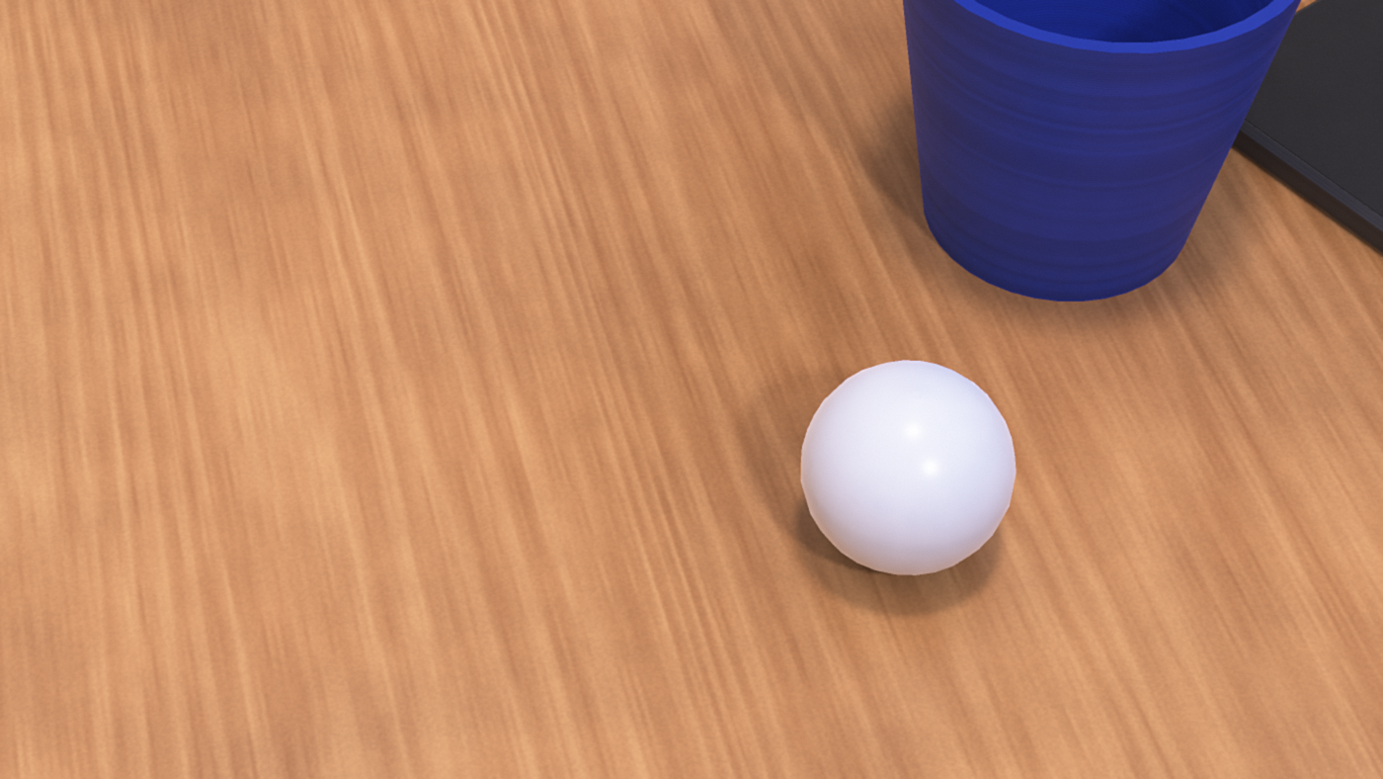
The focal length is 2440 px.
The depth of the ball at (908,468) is 433mm.
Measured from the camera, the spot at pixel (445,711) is 438mm away.
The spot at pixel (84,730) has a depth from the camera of 434mm.
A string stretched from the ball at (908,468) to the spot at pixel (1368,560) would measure 98mm.
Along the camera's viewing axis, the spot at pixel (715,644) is 449mm out.
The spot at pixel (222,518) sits 468mm from the camera.
